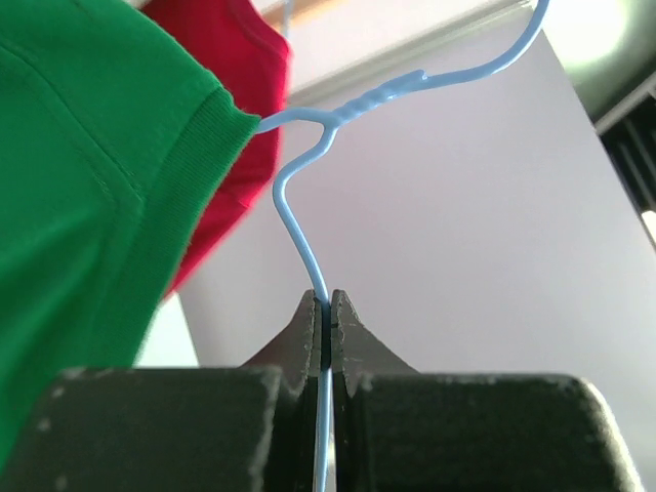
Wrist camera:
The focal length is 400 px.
[request] From where this photo was taken, how far away is the spot at column 346, row 273?
[reply] about 856 millimeters
[request] the spot at column 459, row 193 further from lens than the spot at column 640, row 175
Answer yes or no.
[reply] no
[request] the spot at column 381, row 200 further than 400 millimeters from cam
Answer yes or no.
[reply] yes
[request] Report the point-to-point distance between the spot at column 415, row 304 and the spot at column 640, row 175.
[reply] about 3338 millimeters
[request] From this vantage point, how far off is the spot at column 415, row 304?
[reply] about 823 millimeters
[request] What's the z-distance of the spot at column 543, row 65 from the camera?
[reply] about 832 millimeters
[request] How far apart, point to point, are the spot at column 543, row 65 and the spot at column 346, row 273?
[reply] about 601 millimeters
